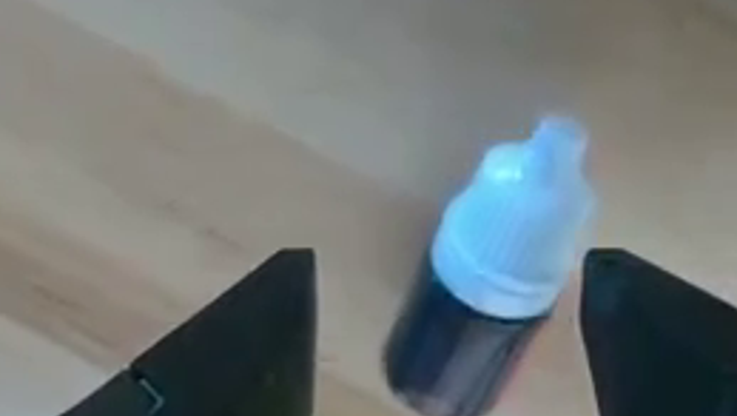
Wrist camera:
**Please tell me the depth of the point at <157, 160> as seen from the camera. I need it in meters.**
0.148

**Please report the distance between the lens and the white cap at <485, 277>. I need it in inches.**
4.4

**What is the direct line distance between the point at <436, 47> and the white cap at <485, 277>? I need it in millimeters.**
30

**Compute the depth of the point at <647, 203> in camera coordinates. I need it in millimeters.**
119

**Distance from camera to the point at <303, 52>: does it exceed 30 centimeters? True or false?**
False.

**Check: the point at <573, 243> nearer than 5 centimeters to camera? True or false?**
False.

